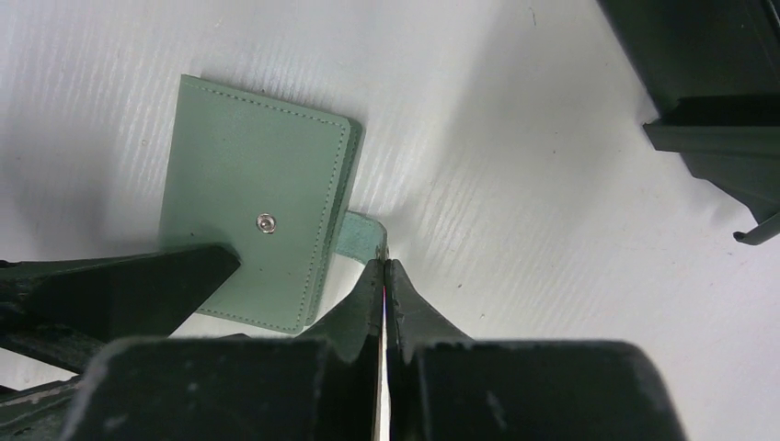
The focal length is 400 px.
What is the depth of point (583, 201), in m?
0.191
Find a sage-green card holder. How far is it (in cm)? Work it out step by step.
Position in the image: (261, 160)
Endpoints: (224, 317), (273, 99)
Span in the image = √((273 − 224)² + (317 − 99)²) = 223 px
Physical span ≈ 10.5 cm
Distance from the camera = focal length × physical span / span in the image = 400 × 10.5 / 223 = 18.8 cm
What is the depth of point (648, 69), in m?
0.170
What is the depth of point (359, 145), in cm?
18.3
